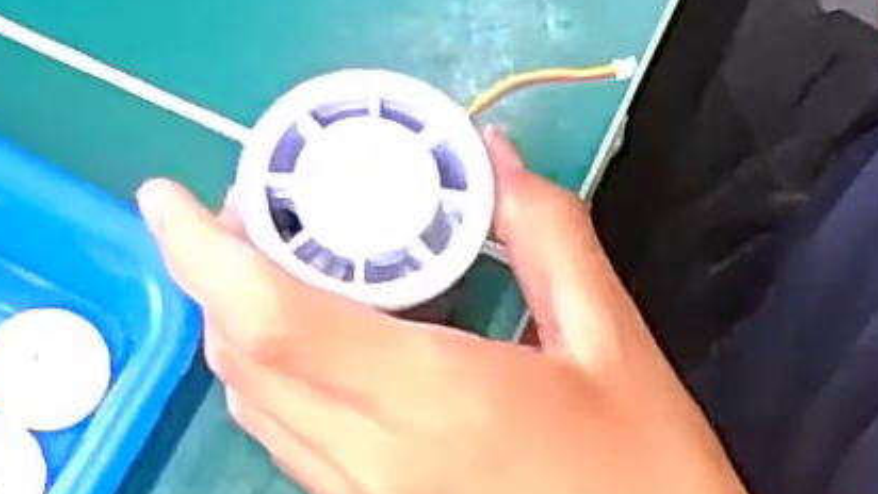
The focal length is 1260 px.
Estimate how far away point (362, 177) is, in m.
0.285
